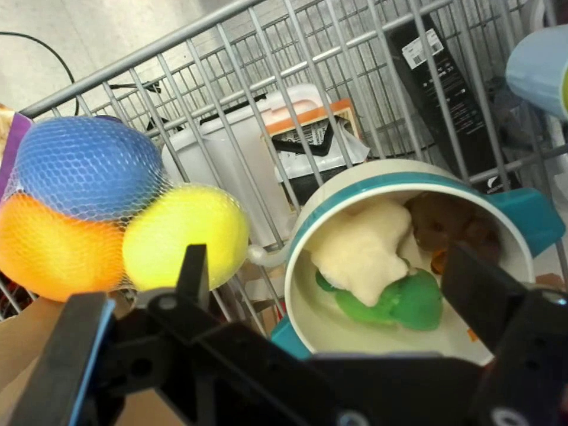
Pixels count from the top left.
- please estimate depth for the bowl @ [415, 171]
- 23.0 centimeters
- Measure the cream toy @ [362, 248] to the green toy @ [412, 302], straight line.
- 4.5 centimeters
- Which has more distance from the camera: the spot at pixel [90, 342] or the brown toy @ [442, 222]?
- The brown toy @ [442, 222]
- How far away does the green toy @ [412, 302] sit from the point where this was shot?
- 26.1 centimeters
